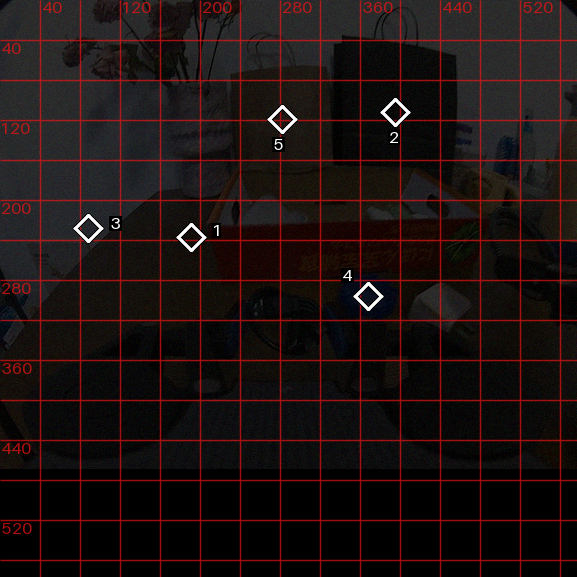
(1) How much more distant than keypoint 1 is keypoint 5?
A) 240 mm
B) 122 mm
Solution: B)
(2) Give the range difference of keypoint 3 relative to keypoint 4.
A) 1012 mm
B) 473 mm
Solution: B)
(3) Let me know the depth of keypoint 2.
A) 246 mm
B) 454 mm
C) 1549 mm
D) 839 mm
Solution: B)
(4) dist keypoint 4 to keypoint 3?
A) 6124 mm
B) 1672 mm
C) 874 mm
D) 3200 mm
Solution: C)
